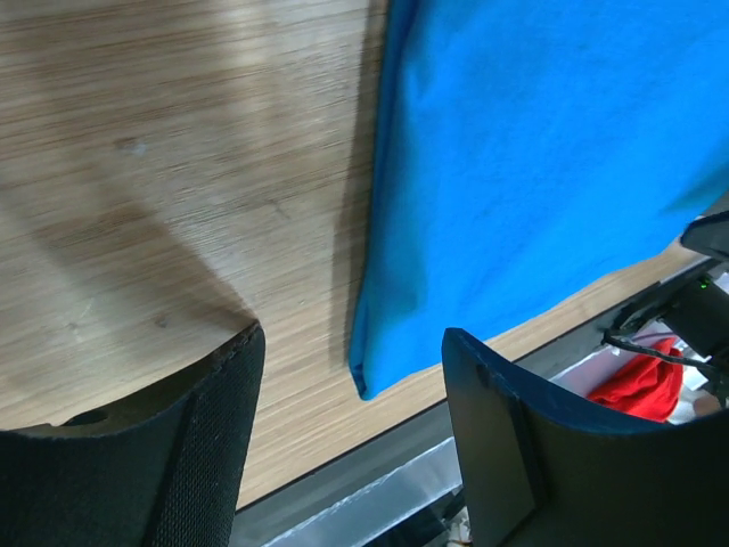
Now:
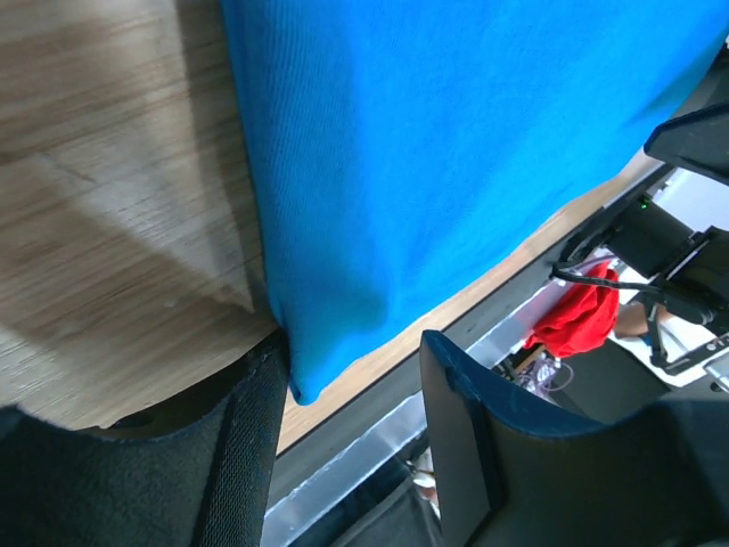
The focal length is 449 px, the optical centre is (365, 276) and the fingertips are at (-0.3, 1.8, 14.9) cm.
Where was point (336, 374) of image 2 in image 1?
[392, 381]
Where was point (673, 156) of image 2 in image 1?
[706, 248]
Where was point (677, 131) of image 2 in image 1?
[707, 228]
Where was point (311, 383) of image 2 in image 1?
[376, 378]
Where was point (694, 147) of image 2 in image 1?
[724, 241]
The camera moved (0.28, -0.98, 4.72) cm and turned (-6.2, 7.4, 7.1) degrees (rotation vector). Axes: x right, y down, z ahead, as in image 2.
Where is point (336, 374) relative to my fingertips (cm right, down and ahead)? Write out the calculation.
Same point in image 1: (392, 381)
Lens distortion: small
With the camera's turn undone = (392, 381) rotated by (6.2, -7.4, -7.1) degrees = (344, 330)
Shift in y = 330 − 374 = -44 px
Pixels from centre = 330 − 276 = 54 px
Depth = (focal length × move down − pixels from centre × move ahead) / shift = (449 × (-0.98) − 54 × 4.72) / (-44) = (-440.02 − 254.88) / (-44) = -694.9 / (-44) = 15.8 cm
Right of the camera = (x − centre x) × depth / focal length = (336 − 365) × 15.8 / 449 = -1.0 cm
Down from the camera = (y − centre y) × depth / focal length = (374 − 276) × 15.8 / 449 = 3.4 cm
From the fingertips = (right, down, depth) − fingertips = (-1.0, 3.4, 15.8) − (-0.3, 1.8, 14.9) = (-0.7, 1.6, 0.9) cm
Would the fingertips close on that exact spot? maybe
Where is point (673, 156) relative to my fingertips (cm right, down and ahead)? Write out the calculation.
Same point in image 1: (706, 248)
Lens distortion: small
With the camera's turn undone = (706, 248) rotated by (6.2, -7.4, -7.1) degrees = (619, 167)
Shift in x = 619 − 673 = -54 px
Pixels from centre = 619 − 365 = 254 px
Depth = (focal length × move right − pixels from centre × move ahead) / shift = (449 × 0.28 − 254 × 4.72) / (-54) = (125.72 − 1198.88) / (-54) = -1073.16 / (-54) = 19.9 cm
Right of the camera ≈ 13.9 cm
Down from the camera ≈ -5.3 cm
From the fingertips = (right, down, depth) − fingertips = (13.9, -5.3, 19.9) − (-0.3, 1.8, 14.9) = (14.2, -7.1, 5.0) cm
Would the fingertips close on that exact spot? no
